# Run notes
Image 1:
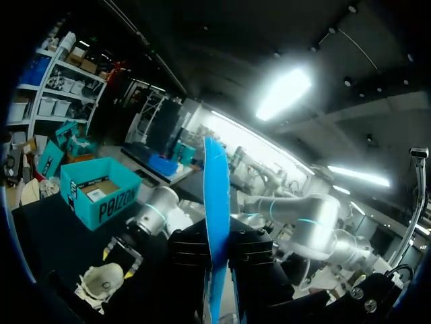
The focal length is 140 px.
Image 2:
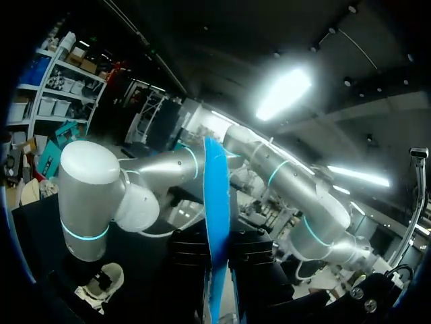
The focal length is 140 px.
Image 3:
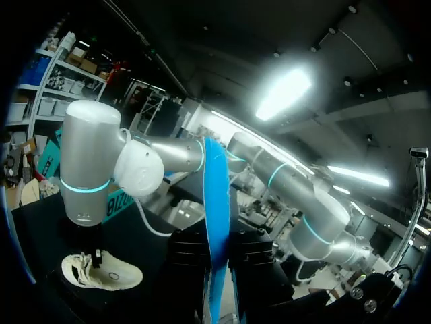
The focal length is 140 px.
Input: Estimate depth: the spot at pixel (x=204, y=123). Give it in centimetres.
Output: 589 centimetres
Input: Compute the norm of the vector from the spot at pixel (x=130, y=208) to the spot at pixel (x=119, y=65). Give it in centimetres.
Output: 432 centimetres
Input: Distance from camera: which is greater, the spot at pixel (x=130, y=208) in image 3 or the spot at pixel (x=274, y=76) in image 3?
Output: the spot at pixel (x=274, y=76) in image 3
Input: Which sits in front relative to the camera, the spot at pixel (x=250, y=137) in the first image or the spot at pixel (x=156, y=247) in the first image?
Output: the spot at pixel (x=156, y=247) in the first image
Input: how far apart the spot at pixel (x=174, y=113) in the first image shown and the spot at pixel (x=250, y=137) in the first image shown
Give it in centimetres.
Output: 439 centimetres
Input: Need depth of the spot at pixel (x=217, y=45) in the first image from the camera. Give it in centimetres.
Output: 222 centimetres
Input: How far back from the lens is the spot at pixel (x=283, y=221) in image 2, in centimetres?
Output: 178 centimetres
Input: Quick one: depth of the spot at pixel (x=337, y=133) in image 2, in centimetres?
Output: 269 centimetres
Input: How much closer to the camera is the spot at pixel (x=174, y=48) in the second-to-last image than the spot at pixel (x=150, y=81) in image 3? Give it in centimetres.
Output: 118 centimetres
